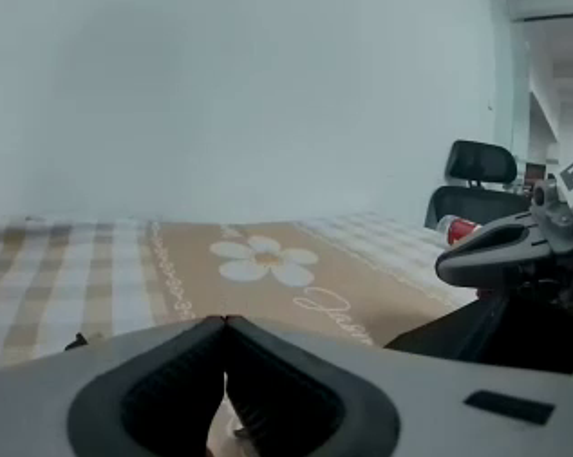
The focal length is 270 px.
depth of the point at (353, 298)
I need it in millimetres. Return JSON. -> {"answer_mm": 360}
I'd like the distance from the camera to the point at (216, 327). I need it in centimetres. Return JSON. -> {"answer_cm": 10}
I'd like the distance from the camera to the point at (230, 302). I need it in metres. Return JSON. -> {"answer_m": 0.31}
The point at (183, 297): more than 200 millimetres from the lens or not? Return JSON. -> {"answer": true}
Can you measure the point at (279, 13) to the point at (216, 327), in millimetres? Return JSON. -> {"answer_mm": 640}
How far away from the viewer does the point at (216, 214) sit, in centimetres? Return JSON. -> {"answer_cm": 55}
